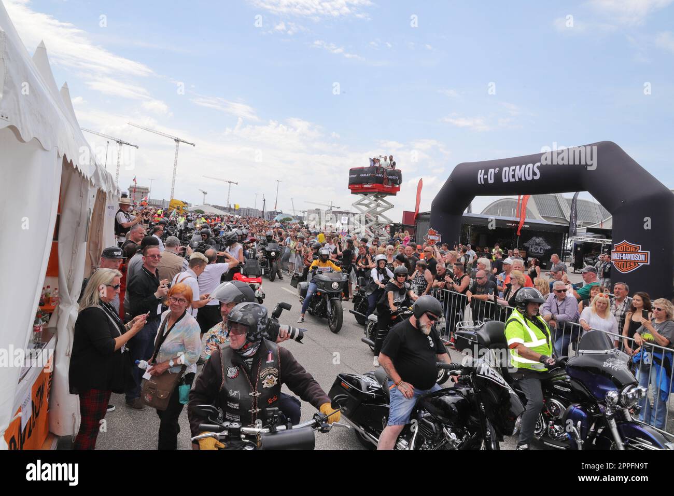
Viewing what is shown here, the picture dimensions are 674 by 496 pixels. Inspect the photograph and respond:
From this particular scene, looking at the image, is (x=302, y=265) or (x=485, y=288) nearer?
(x=485, y=288)

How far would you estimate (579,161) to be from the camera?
10656 mm

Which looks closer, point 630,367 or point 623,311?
point 630,367

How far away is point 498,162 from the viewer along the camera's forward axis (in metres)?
13.6

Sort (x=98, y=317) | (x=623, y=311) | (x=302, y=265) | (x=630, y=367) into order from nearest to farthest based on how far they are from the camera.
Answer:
(x=98, y=317) < (x=630, y=367) < (x=623, y=311) < (x=302, y=265)

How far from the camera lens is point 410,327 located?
414cm

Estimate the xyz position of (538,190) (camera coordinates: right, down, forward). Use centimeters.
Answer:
(554, -157, 1237)

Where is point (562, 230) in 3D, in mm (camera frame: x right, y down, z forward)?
(17301, -1374, 34562)

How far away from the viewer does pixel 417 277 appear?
9.71 metres

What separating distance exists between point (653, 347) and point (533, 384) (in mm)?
2225

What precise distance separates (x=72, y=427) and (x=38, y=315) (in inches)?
43.1

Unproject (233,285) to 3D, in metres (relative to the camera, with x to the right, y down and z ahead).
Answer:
(-0.93, 0.34, 4.04)

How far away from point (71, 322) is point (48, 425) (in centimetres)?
93

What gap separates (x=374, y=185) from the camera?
5150cm

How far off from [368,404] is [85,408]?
248 centimetres

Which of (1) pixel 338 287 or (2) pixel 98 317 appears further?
(1) pixel 338 287

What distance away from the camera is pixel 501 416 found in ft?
12.0

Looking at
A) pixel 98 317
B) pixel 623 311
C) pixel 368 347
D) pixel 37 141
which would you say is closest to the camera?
pixel 37 141

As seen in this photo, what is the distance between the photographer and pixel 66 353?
13.7 ft

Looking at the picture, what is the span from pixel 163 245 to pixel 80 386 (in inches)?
241

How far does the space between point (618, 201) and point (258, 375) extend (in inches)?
367

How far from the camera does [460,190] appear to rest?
15.3 metres

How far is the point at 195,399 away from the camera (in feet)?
9.12
